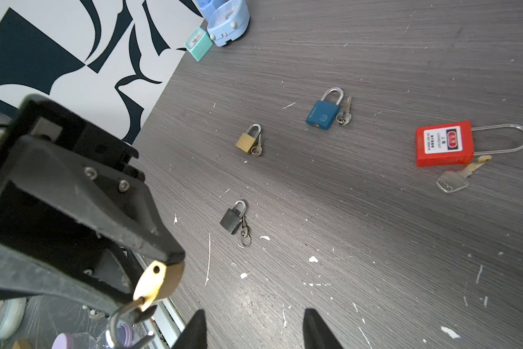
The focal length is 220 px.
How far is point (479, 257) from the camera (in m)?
0.203
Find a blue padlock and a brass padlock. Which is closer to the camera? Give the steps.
Blue padlock: pixel (325, 110), depth ≈ 31.9 cm
Brass padlock: pixel (247, 141), depth ≈ 38.3 cm
Compare the depths: 31.9 < 38.3
Closer to the camera: blue padlock
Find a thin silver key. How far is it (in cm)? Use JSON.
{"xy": [451, 180], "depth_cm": 23.0}
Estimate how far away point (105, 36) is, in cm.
54.8
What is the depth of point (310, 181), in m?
0.311
